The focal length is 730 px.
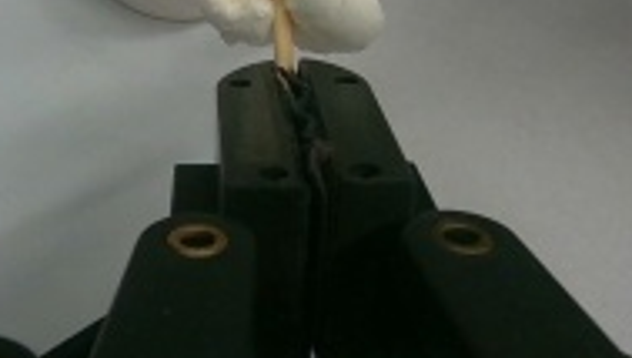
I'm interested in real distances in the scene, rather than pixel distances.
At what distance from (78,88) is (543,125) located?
0.12 m

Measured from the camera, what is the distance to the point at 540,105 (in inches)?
8.04

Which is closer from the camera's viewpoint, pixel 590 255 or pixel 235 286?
pixel 235 286

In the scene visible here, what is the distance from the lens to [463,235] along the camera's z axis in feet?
0.25

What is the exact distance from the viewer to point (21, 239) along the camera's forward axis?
152 millimetres

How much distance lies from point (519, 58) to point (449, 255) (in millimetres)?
150

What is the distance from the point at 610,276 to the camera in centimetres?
18.4

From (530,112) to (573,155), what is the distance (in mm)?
15

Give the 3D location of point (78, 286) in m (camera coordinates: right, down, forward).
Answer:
(-0.050, 0.023, 0.151)

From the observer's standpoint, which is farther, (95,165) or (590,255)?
(590,255)

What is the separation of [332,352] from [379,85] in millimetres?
121

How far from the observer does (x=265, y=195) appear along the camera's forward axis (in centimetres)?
7.6

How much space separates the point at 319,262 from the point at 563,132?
13.9cm

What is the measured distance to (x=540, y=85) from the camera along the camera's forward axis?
208 mm

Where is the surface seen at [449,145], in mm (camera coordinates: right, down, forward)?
(33, -9, 191)

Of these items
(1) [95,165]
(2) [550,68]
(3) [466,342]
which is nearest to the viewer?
(3) [466,342]

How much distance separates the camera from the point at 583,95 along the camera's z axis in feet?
0.69

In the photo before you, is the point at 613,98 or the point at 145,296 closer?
the point at 145,296

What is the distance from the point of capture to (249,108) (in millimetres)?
89

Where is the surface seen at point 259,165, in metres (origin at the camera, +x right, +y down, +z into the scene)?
(-0.006, -0.002, 0.079)

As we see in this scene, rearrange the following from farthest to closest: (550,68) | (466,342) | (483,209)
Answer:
(550,68) → (483,209) → (466,342)

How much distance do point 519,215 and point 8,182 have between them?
121 mm

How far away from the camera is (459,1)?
8.51 inches
